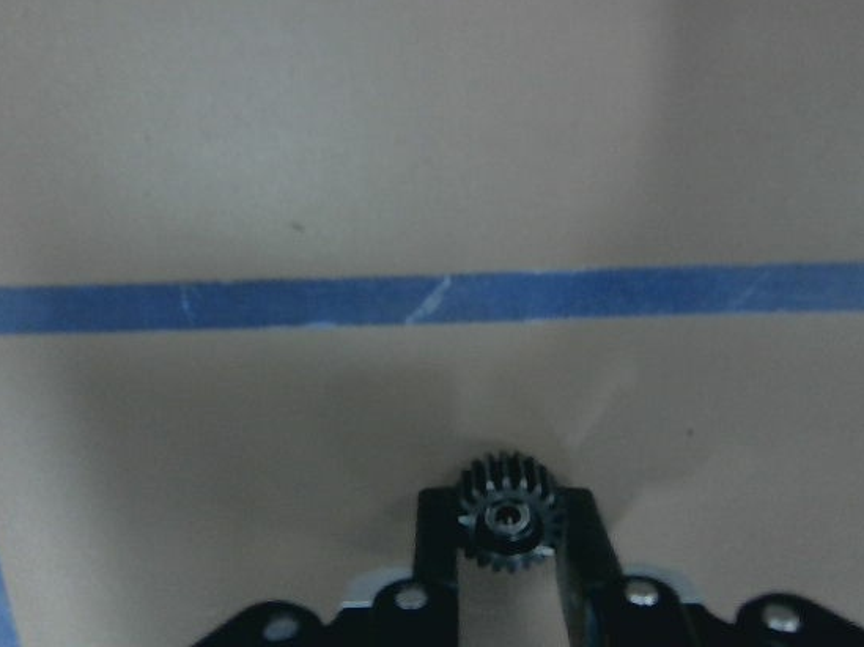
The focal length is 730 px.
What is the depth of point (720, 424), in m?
0.151
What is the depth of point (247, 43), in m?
0.129
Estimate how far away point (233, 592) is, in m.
0.164
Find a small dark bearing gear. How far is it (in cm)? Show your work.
Pixel: (512, 512)
Edges: (461, 512), (561, 512)
Apparent size = 561 - 461 = 100 px
Real size ≈ 2.0 cm
Distance = focal length · real size / apparent size = 730 · 2.0 / 100 = 14.6 cm
